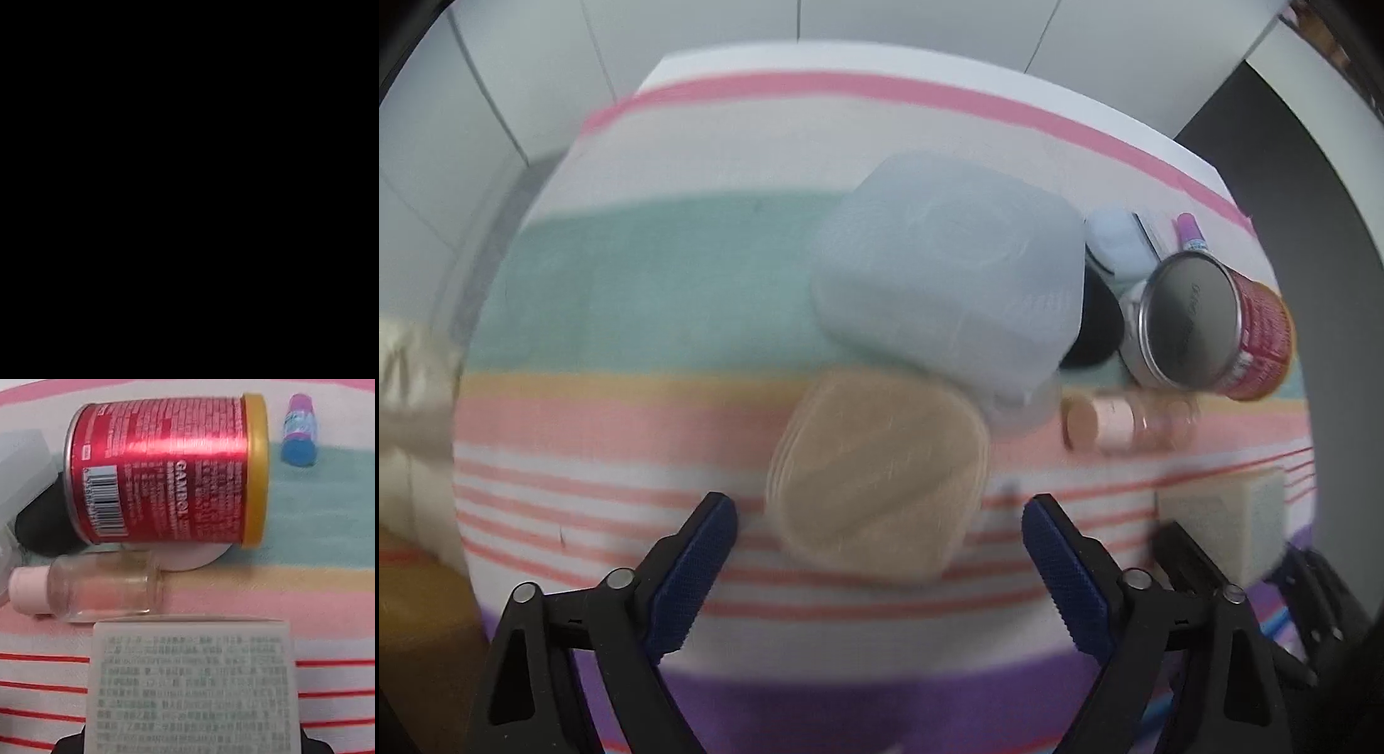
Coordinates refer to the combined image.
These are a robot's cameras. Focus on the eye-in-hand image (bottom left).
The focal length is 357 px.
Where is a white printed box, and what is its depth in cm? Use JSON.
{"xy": [193, 704], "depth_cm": 8.0}
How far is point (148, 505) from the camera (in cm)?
10.5
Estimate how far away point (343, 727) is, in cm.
12.2
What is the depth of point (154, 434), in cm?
9.3
